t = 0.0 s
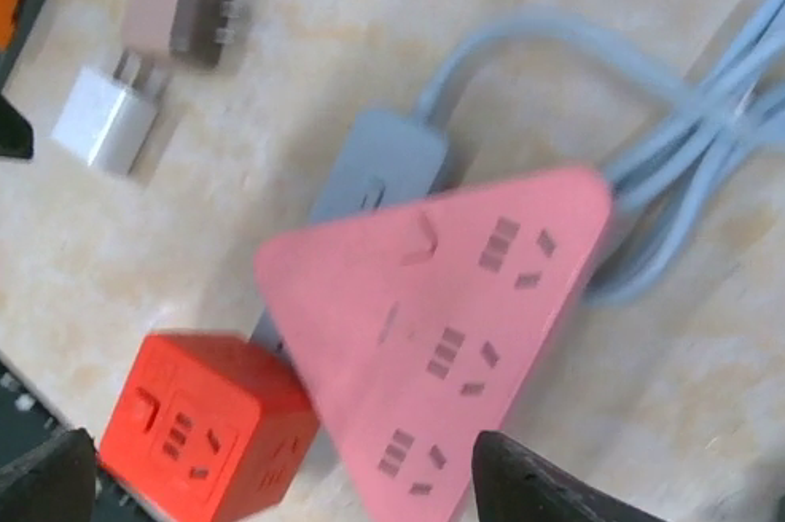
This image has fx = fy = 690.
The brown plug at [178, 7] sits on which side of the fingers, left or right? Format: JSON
{"value": "left"}
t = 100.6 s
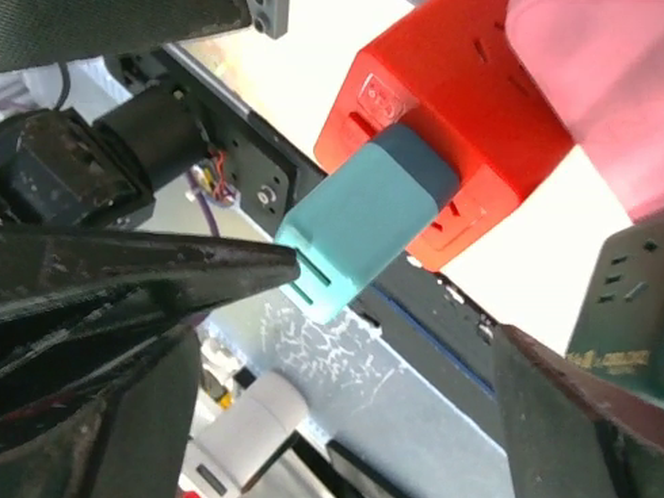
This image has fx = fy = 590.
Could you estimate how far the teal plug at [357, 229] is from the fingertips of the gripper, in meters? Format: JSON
{"value_m": 0.03}
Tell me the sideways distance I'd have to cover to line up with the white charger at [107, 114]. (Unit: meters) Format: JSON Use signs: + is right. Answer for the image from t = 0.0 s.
{"right_m": -0.09}
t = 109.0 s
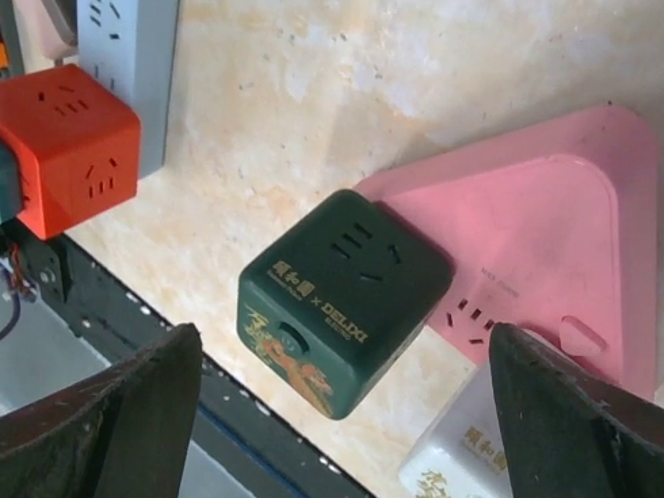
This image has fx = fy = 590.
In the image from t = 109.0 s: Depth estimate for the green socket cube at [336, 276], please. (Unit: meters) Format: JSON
{"value_m": 0.20}
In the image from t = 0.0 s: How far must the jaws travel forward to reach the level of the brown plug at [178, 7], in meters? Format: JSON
{"value_m": 0.25}
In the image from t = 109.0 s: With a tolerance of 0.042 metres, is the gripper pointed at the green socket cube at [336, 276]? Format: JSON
{"value": true}
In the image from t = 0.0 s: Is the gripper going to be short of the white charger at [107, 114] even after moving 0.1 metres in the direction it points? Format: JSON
{"value": true}
